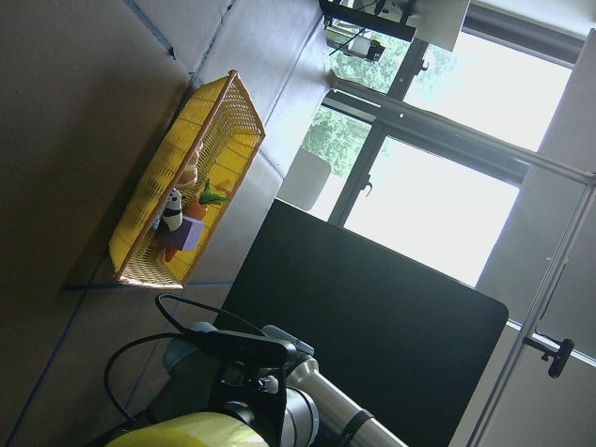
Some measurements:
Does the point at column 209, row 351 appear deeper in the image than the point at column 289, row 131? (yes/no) No
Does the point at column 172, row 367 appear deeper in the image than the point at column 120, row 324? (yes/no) No
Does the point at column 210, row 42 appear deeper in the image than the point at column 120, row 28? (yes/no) Yes
